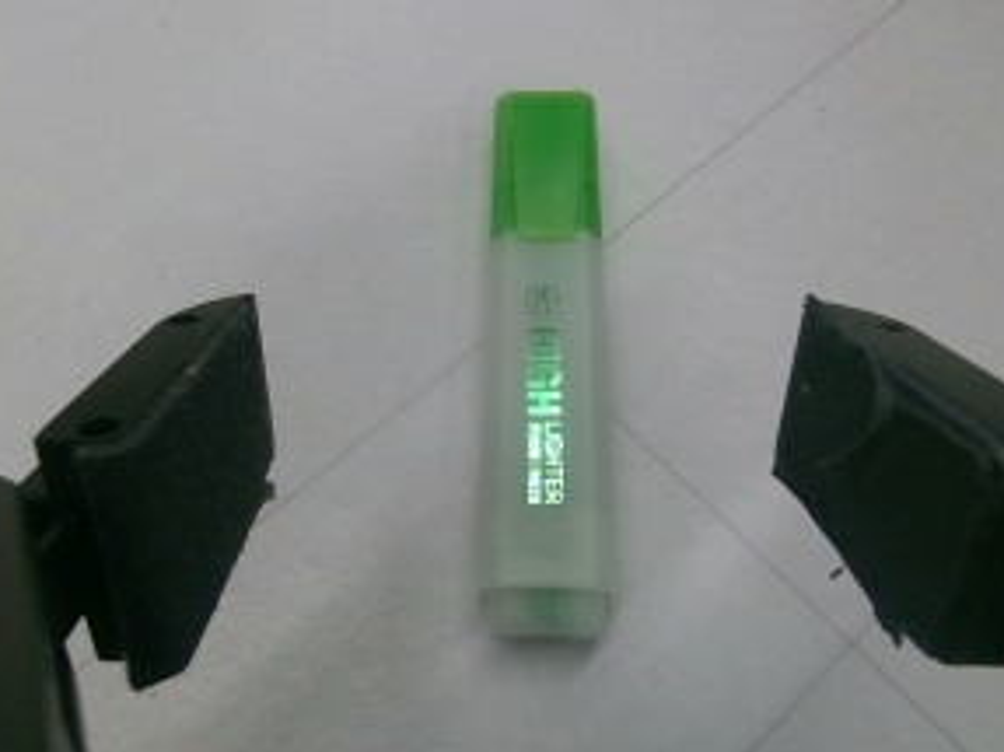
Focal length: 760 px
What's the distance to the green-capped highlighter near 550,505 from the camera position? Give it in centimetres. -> roughly 14cm
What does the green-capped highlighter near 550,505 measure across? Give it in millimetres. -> roughly 22mm
